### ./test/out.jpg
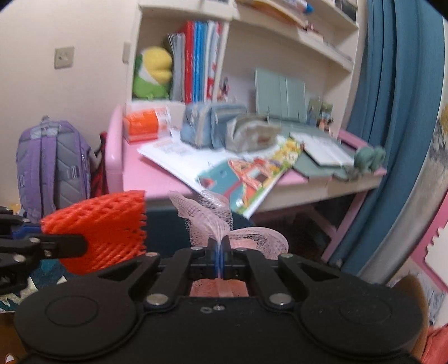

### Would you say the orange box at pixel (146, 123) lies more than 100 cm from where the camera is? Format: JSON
{"answer": false}

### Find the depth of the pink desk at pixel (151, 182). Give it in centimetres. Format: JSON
{"answer_cm": 37.0}

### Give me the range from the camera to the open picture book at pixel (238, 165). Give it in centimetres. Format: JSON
{"answer_cm": 41.9}

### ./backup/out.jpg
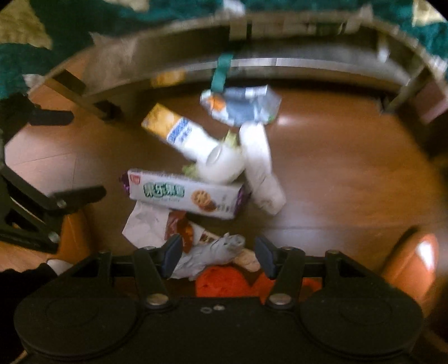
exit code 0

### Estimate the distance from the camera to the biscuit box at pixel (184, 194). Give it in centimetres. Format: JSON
{"answer_cm": 28.1}

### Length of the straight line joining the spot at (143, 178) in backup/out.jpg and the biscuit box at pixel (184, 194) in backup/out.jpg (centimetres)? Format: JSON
{"answer_cm": 6.8}

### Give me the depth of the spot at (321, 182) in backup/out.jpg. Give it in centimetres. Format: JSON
{"answer_cm": 29.9}

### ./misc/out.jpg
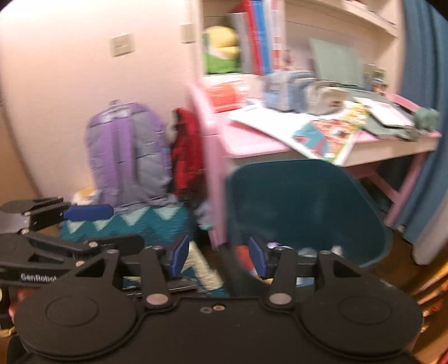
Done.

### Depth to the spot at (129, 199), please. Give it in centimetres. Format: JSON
{"answer_cm": 79.6}

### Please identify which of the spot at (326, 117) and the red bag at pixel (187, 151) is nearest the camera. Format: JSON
{"answer": "spot at (326, 117)"}

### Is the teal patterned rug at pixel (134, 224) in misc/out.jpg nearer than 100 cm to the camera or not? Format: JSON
{"answer": true}

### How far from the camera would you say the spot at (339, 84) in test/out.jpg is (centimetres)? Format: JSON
{"answer_cm": 94.0}

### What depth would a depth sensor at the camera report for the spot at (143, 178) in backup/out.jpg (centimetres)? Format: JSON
{"answer_cm": 29.0}

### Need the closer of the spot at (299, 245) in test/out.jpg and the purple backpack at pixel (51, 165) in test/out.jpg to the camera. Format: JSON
{"answer": "purple backpack at pixel (51, 165) in test/out.jpg"}

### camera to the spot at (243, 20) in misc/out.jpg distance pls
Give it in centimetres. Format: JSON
{"answer_cm": 50.7}

